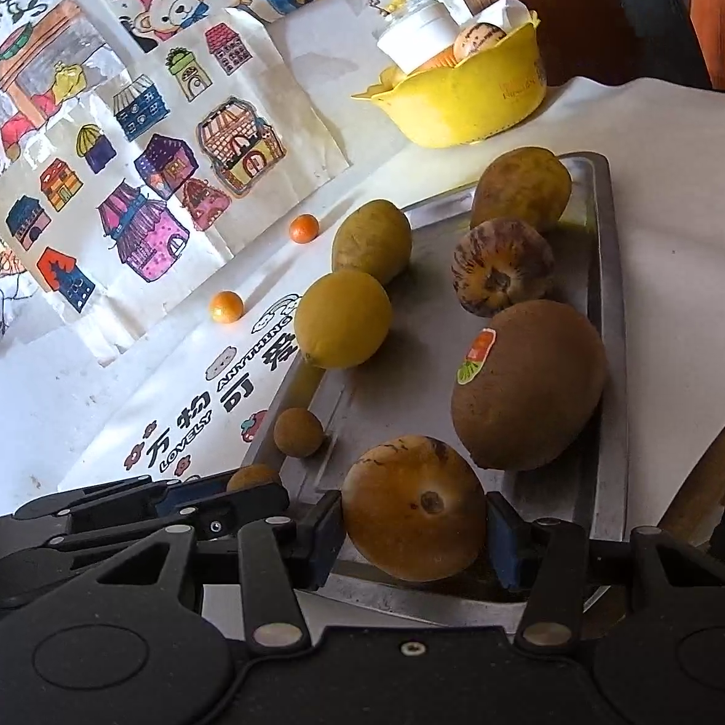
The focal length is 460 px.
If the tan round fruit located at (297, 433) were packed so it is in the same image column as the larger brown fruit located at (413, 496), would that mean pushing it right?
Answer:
Yes.
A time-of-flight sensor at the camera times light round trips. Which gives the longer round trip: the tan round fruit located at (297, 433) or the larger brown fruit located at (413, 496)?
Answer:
The tan round fruit.
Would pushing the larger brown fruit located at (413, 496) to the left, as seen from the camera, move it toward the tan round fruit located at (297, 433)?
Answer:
Yes.
